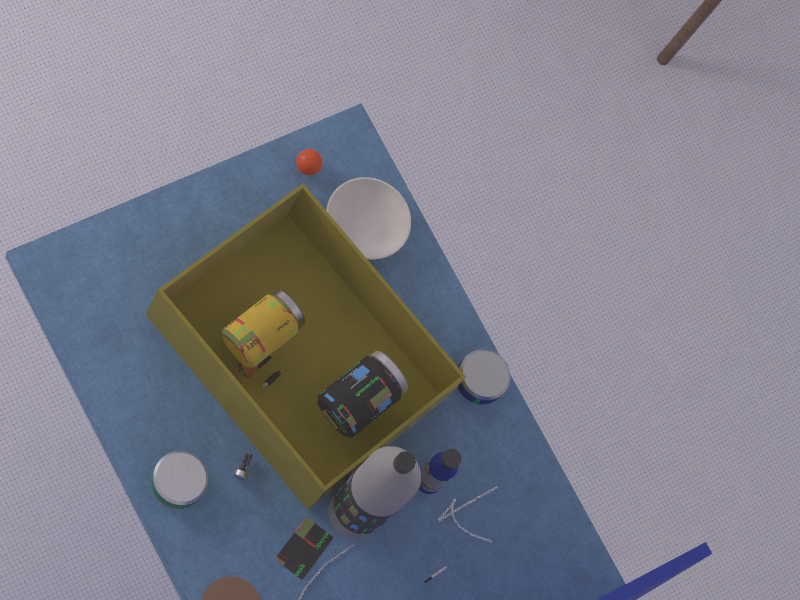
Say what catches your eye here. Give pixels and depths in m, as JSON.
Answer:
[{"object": "ball", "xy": [309, 162], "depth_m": 3.895}, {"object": "bowl", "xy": [371, 216], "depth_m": 3.932}]

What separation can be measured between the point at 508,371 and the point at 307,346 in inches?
12.87

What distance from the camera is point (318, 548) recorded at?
3.732 m

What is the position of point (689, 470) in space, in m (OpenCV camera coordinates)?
(0.588, 0.346, 4.887)

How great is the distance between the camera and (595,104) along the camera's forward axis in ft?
16.752

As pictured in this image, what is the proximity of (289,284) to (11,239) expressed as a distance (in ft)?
3.315

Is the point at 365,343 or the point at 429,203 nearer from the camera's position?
the point at 365,343

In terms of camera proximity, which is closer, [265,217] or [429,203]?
[265,217]

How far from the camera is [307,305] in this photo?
151.77 inches

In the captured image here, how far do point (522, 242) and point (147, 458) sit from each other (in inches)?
57.07

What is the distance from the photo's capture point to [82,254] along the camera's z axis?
12.435 ft

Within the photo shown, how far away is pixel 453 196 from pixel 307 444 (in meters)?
1.278

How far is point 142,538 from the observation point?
4556 mm

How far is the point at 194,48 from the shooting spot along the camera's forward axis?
4912mm

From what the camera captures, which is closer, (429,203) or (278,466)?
(278,466)

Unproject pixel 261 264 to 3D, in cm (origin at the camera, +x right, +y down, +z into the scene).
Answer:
(-22.2, -5.7, 385.8)

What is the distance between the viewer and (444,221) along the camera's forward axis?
16.170 feet

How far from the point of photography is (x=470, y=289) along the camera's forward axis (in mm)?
4894
